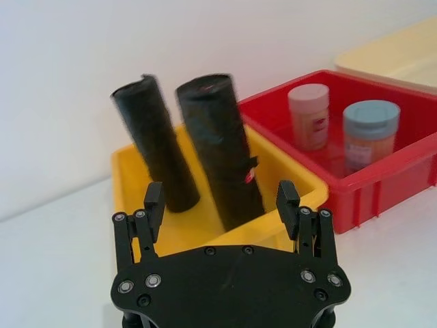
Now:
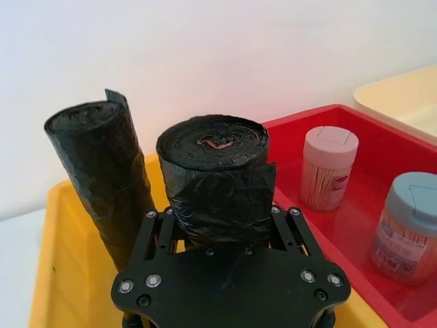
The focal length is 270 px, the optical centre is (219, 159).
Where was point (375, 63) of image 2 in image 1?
[359, 32]
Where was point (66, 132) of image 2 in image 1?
[125, 97]
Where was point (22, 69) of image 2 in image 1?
[85, 76]
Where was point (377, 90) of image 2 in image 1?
[359, 53]
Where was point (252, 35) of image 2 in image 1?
[244, 26]
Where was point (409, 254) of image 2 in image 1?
[363, 158]
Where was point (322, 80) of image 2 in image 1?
[311, 54]
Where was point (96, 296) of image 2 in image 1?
hidden
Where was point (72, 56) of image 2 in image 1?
[116, 62]
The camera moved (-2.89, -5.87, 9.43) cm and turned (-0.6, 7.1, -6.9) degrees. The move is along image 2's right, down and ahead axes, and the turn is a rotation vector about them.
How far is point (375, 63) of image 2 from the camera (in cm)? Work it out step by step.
Match in image 1: (359, 32)
Lens distortion: small
Without the rotation = (359, 32) rotated by (0.6, -7.1, 6.9) degrees = (333, 51)
Shift in x = 333 - 375 = -42 px
Pixels from centre = 333 - 219 = 114 px
Depth = (focal length * move right - pixels from centre * move ahead) / shift = (270 * (-2.89) - 114 * 9.43) / (-42) = (-780.3 - 1075.02) / (-42) = -1855.32 / (-42) = 44.2 cm
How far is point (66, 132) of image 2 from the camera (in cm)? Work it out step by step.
Match in image 1: (125, 97)
Lens distortion: small
Without the rotation = (125, 97) rotated by (0.6, -7.1, 6.9) degrees = (94, 77)
Shift in y = 77 - 132 = -55 px
Pixels from centre = 77 - 159 = -82 px
Depth = (focal length * move down - pixels from centre * move ahead) / shift = (270 * (-5.87) - (-82) * 9.43) / (-55) = (-1584.9 - (-773.26)) / (-55) = -811.64 / (-55) = 14.8 cm
